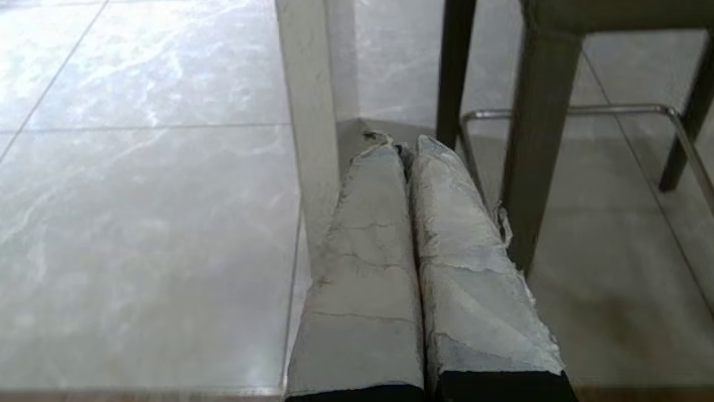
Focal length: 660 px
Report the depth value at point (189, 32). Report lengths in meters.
Approximately 1.58 meters.
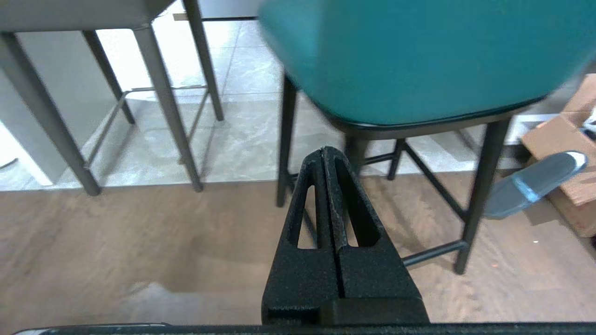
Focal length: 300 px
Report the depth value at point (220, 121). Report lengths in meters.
Approximately 1.27 meters.
